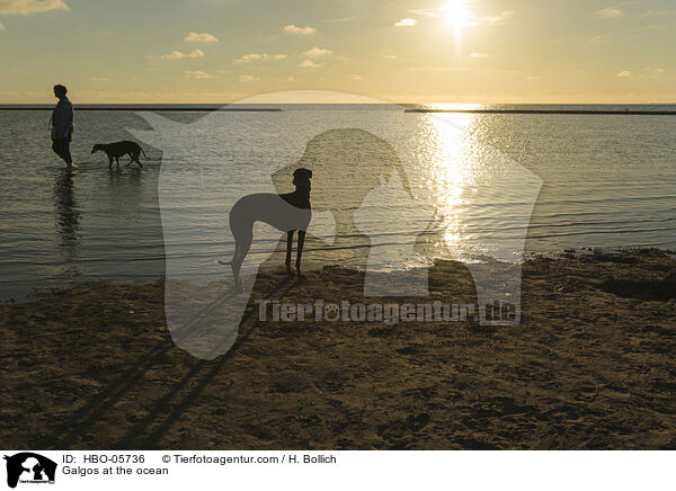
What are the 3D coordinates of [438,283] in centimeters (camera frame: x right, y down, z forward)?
(172, 65, 870)

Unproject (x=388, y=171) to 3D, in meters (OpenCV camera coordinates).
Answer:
(2.82, -4.15, 28.64)

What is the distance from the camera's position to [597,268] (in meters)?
9.73

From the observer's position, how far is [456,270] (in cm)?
953

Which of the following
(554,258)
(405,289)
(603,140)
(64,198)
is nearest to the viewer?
(405,289)

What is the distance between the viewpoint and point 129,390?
16.2 feet

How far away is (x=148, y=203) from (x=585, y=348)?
45.5 feet

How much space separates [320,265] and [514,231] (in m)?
6.10

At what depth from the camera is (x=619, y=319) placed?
7016mm

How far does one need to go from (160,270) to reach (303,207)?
310 centimetres

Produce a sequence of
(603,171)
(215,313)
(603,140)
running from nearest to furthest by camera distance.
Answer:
(215,313) < (603,171) < (603,140)

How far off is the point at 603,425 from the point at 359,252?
7.04m

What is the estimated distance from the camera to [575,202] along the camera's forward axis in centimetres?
1797

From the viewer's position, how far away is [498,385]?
512 centimetres

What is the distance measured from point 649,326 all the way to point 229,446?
5680 millimetres

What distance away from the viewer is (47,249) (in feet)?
34.3

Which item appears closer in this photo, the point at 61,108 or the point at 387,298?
the point at 387,298

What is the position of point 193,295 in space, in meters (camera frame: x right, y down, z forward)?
(-2.23, 0.77, 7.84)

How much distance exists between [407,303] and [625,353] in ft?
9.61

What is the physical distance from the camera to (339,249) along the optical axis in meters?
11.4

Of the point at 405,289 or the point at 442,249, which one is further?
the point at 442,249

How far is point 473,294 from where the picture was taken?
8133 mm

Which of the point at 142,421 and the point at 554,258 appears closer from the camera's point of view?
the point at 142,421
